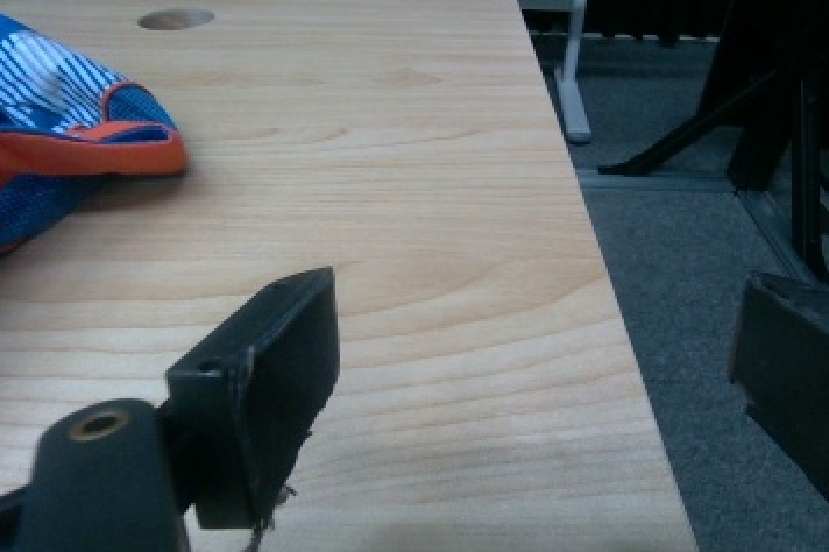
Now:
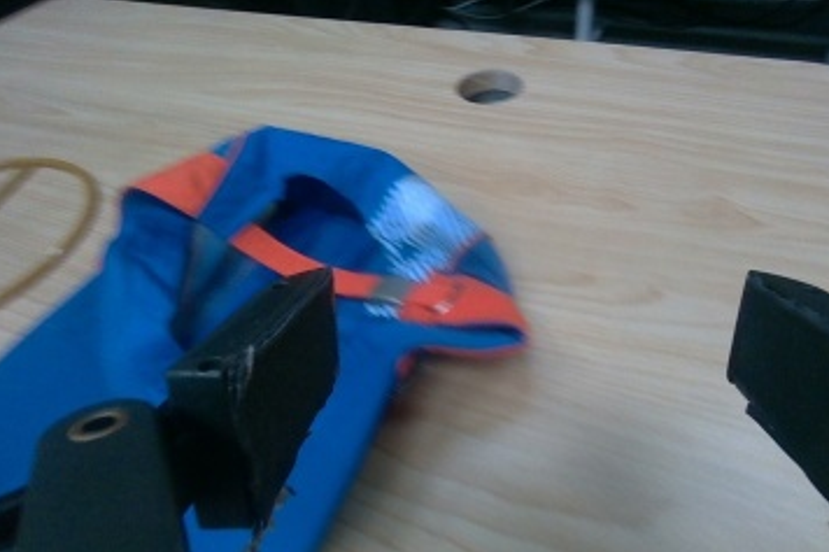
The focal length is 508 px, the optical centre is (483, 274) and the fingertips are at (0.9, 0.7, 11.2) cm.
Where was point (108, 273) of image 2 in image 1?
out of view
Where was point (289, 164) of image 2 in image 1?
out of view
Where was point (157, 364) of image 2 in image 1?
out of view
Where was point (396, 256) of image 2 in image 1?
[27, 124]
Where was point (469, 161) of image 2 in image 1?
[147, 69]
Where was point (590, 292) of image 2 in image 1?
[276, 139]
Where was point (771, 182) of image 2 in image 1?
[450, 56]
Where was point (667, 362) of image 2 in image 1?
[352, 172]
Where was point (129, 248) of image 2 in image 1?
out of view
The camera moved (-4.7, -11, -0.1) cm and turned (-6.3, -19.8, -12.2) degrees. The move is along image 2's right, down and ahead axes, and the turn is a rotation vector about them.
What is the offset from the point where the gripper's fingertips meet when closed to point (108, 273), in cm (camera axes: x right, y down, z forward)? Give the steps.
Match in image 1: out of view, so can't triangulate
Estimated depth ≈ 23.7 cm
Right of the camera ≈ -17.7 cm
Down from the camera ≈ 0.0 cm
From the fingertips = (right, down, depth) - fingertips = (-17.7, 0.0, 23.7) - (0.9, 0.7, 11.2) = (-18.6, -0.7, 12.5) cm
Is that point where the fingertips would close? no
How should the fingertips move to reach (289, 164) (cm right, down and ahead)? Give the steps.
Match in image 1: out of view, so can't triangulate
Estimated depth ≈ 25.2 cm
Right of the camera = (x - centre x) × depth / focal length = (289 - 483) × 25.2 / 508 = -9.6 cm
Down from the camera = (y - centre y) × depth / focal length = (164 - 274) × 25.2 / 508 = -5.5 cm
From the fingertips = (right, down, depth) - fingertips = (-9.6, -5.5, 25.2) - (0.9, 0.7, 11.2) = (-10.5, -6.2, 14.0) cm
Is that point where the fingertips would close? no
